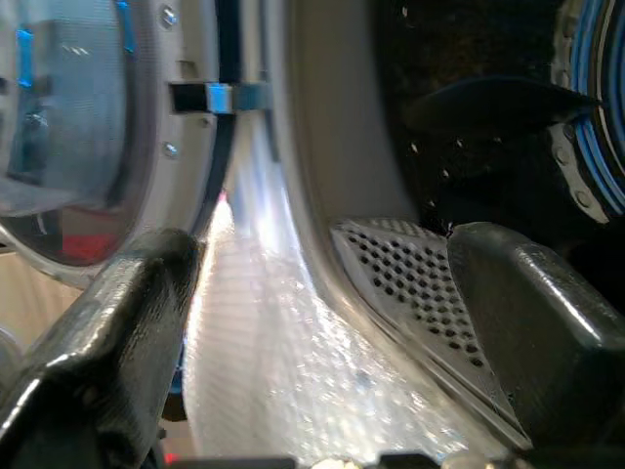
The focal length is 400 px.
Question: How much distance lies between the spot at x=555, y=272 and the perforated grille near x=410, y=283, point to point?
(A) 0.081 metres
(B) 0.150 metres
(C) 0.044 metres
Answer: B

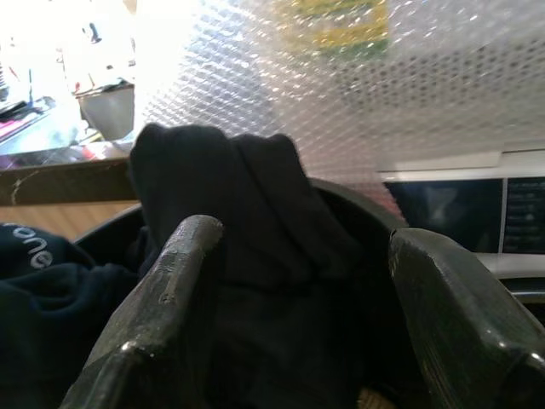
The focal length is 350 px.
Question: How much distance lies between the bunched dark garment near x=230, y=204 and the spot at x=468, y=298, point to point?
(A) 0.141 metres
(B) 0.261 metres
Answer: A

